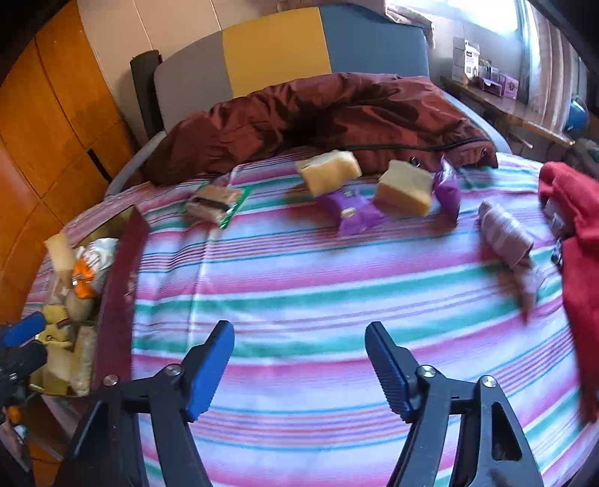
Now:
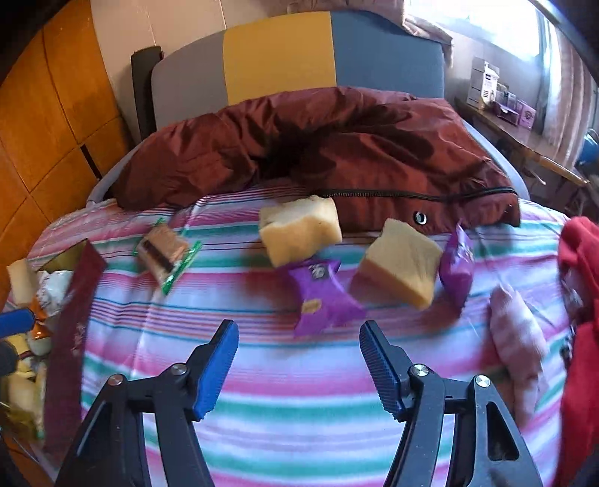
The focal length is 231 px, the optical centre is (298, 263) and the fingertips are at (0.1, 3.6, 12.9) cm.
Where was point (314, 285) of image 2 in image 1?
[348, 200]
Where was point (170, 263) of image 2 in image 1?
[226, 205]
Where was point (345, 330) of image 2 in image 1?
[374, 234]
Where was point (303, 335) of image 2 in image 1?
[343, 237]
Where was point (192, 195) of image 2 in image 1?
[230, 163]
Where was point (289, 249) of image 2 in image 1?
[324, 182]
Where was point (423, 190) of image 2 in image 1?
[415, 143]
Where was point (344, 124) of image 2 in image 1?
[349, 100]
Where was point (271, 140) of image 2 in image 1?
[293, 116]
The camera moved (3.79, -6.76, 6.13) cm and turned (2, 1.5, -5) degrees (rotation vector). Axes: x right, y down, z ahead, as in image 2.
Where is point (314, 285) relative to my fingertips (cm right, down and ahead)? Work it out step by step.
Same point in image 1: (348, 200)
Lens distortion: small
Without the rotation = (348, 200) rotated by (-2, -1.5, 5) degrees = (346, 213)
Shift in y = 213 - 285 = -72 px
Pixels from centre = 213 - 263 = -50 px
Depth = (focal length * move down - pixels from centre * move ahead) / shift = (231 * (-6.76) - (-50) * 6.13) / (-72) = (-1561.56 - (-306.5)) / (-72) = -1255.06 / (-72) = 17.4 cm
Right of the camera = (x - centre x) * depth / focal length = (314 - 298) * 17.4 / 231 = 1.2 cm
Down from the camera = (y - centre y) * depth / focal length = (285 - 263) * 17.4 / 231 = 1.7 cm
From the fingertips = (right, down, depth) - fingertips = (1.2, 1.7, 17.4) - (0.1, 3.6, 12.9) = (1.1, -1.9, 4.5) cm
Between the fingers? no
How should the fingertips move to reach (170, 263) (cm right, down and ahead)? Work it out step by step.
Same point in image 1: (226, 205)
Lens distortion: too large to triangulate
Depth by eye ~ 20.1 cm
Right of the camera ~ -12.5 cm
Down from the camera ~ 0.0 cm
From the fingertips = (right, down, depth) - fingertips = (-12.5, 0.0, 20.1) - (0.1, 3.6, 12.9) = (-12.6, -3.6, 7.2) cm
Between the fingers? no
